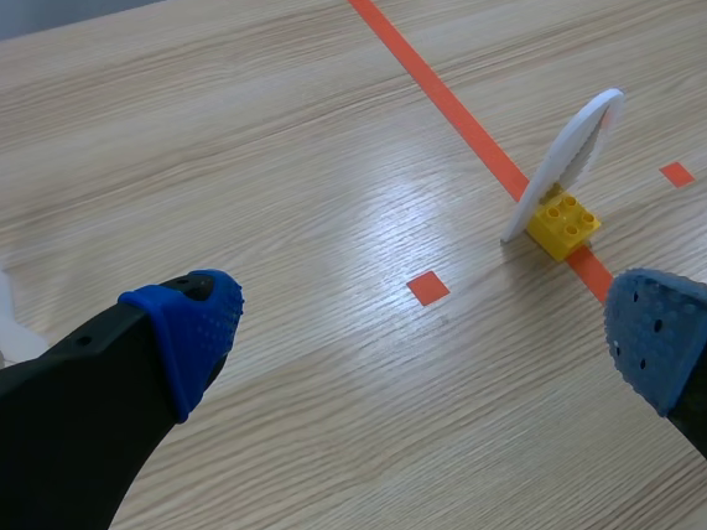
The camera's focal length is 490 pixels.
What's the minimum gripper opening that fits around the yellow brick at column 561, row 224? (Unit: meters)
Close to 0.035 meters.
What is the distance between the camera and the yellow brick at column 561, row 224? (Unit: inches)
Approximately 12.0 inches.
